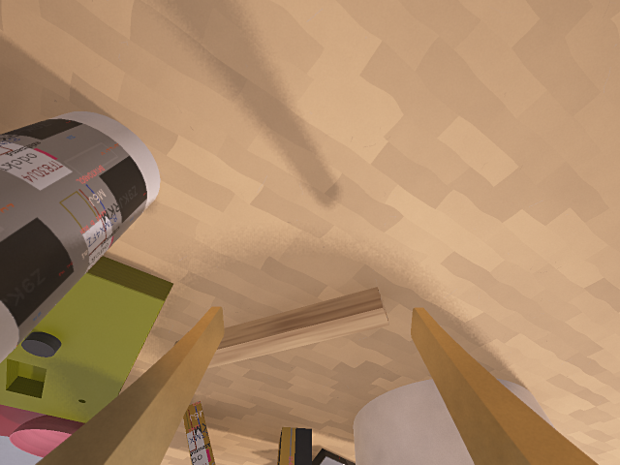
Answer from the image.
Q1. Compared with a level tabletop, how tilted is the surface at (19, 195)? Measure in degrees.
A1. ~90 degrees

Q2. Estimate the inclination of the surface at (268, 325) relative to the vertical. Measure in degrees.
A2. ~0 degrees

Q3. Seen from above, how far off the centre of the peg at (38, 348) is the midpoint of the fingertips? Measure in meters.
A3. ~0.204 m

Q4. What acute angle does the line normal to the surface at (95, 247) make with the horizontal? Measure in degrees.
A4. ~0 degrees

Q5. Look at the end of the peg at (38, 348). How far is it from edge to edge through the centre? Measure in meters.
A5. ~0.021 m

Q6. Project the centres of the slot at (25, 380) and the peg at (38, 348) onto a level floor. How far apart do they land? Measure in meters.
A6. ~0.071 m

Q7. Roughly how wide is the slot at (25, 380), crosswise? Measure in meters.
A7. ~0.027 m

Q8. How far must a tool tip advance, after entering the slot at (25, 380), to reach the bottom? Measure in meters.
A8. ~0.013 m

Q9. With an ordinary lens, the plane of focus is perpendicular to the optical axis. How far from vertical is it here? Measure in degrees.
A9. ~55 degrees

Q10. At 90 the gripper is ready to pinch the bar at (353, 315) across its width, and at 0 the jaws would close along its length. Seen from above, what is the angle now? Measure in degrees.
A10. ~21 degrees

